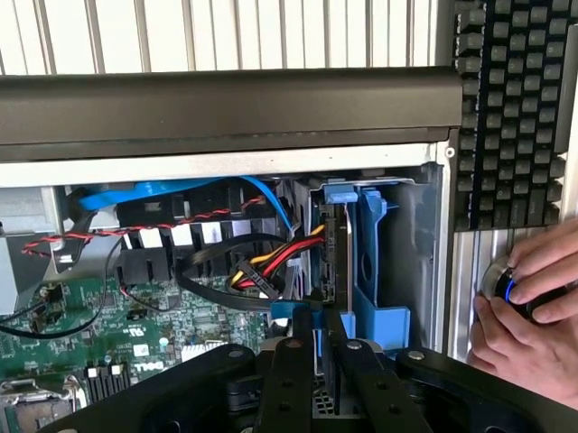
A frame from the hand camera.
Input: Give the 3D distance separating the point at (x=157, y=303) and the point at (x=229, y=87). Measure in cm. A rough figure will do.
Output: 24 centimetres
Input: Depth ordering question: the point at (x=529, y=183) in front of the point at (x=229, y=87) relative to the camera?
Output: No
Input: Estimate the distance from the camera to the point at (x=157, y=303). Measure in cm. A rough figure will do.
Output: 33 centimetres
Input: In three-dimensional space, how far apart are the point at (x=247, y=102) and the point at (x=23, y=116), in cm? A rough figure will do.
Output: 10 centimetres
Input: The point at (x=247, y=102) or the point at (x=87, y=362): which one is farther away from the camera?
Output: The point at (x=87, y=362)
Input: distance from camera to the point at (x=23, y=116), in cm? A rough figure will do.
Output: 15 centimetres
